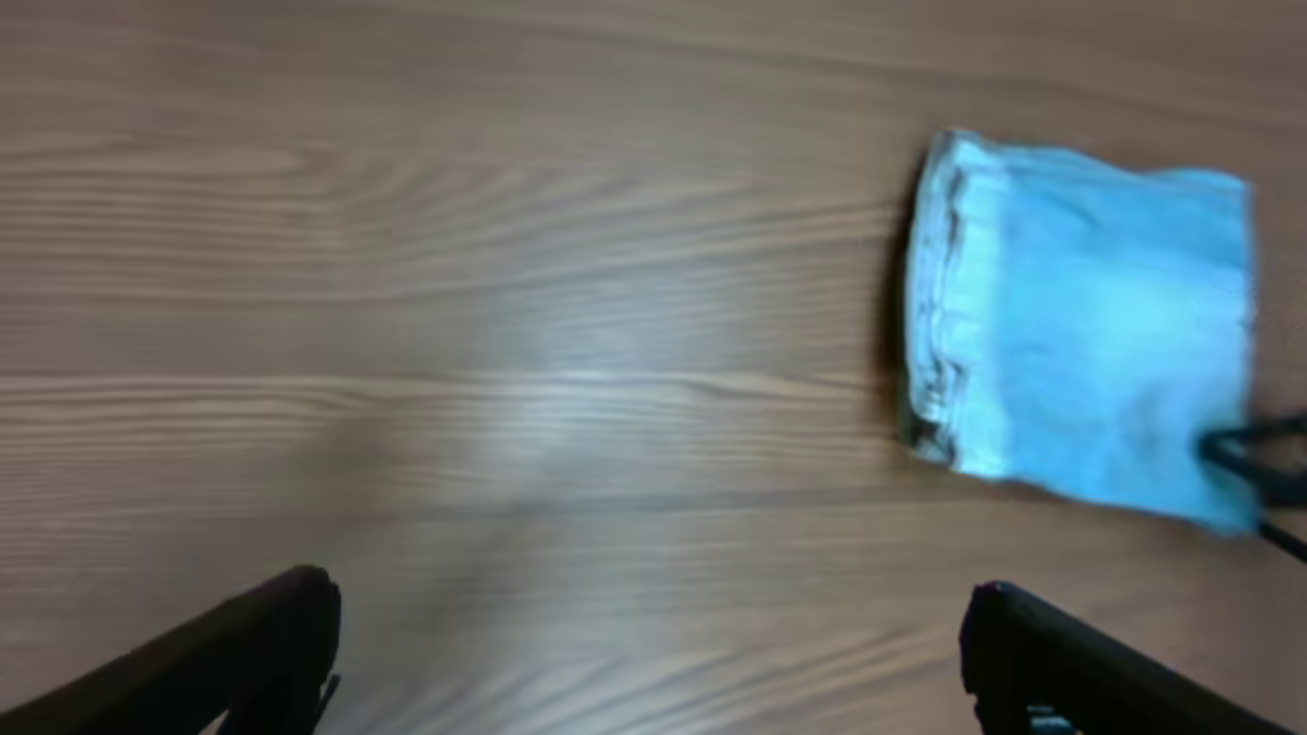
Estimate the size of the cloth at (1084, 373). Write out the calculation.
Real size ≈ 21.9 cm
Edge pixels: (1065, 495), (1117, 170)
Size in pixels = √((1117 − 1065)² + (495 − 170)²) = 329 px
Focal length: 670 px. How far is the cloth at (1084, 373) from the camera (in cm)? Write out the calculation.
Depth = focal length × real size / size in pixels = 670 × 21.9 / 329 = 44.6 cm
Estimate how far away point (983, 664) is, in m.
0.09
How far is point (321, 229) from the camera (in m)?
0.36
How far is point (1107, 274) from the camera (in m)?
0.44
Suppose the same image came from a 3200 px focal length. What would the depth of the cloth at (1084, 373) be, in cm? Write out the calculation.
Depth = focal length × real size / size in pixels = 3200 × 21.9 / 329 = 213.0 cm
